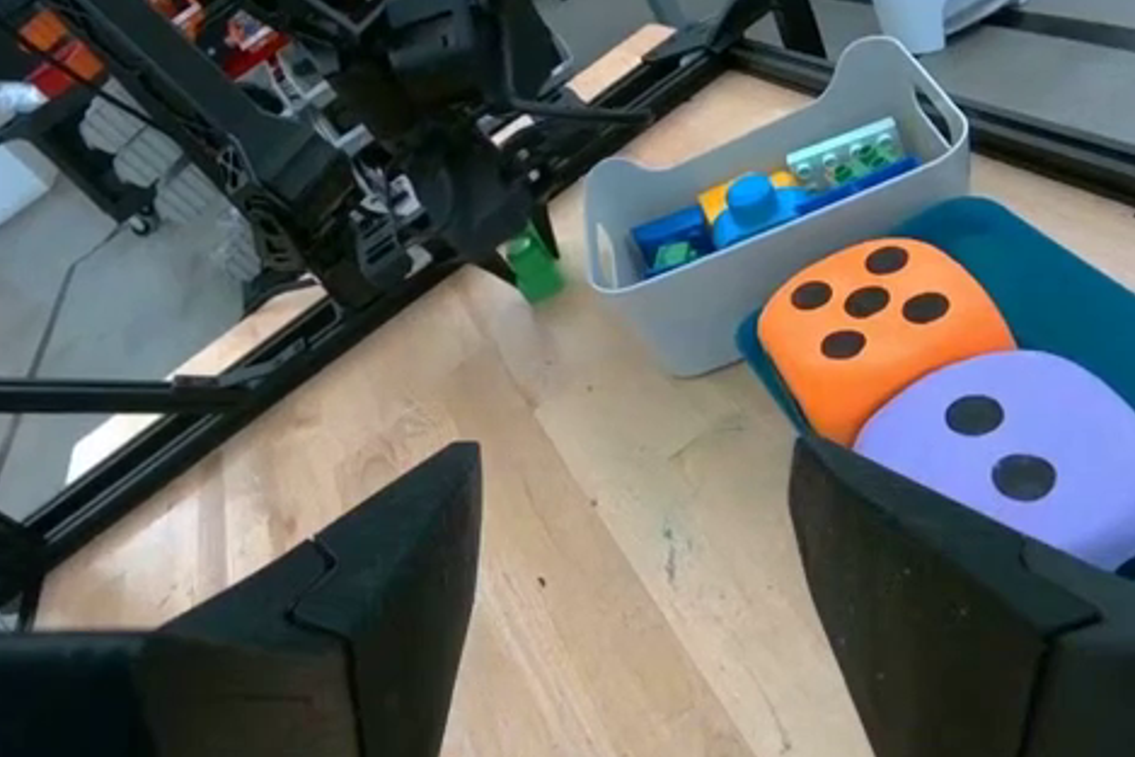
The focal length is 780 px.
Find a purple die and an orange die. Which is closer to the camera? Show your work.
Purple die: at (1007, 431), depth ≈ 24.5 cm
Orange die: at (884, 315), depth ≈ 29.9 cm
Compare the depths: 24.5 < 29.9
Answer: purple die
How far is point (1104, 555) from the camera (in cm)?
21.7
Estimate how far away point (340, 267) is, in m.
0.634
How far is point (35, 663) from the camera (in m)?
0.034
